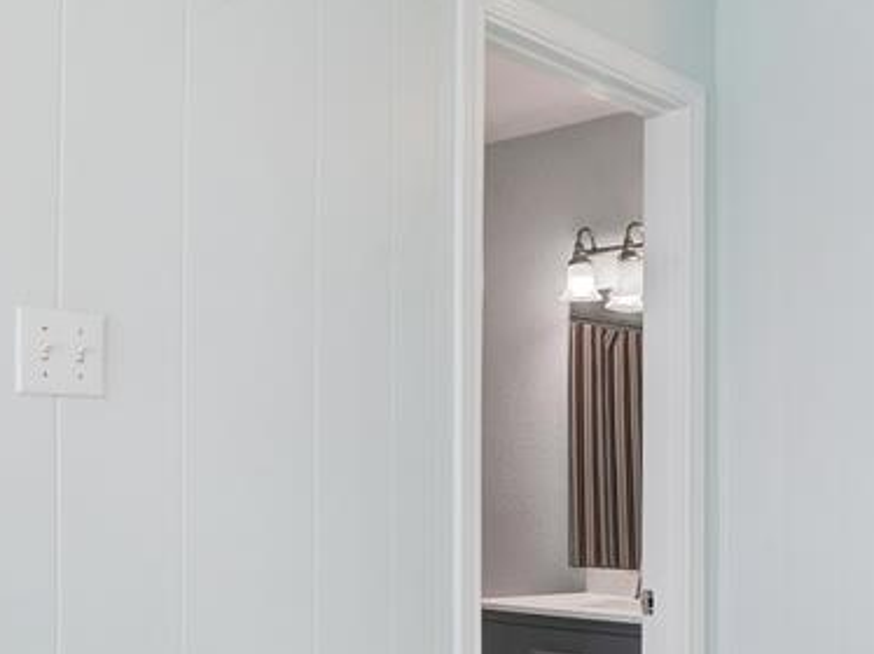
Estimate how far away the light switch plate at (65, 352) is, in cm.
163.8
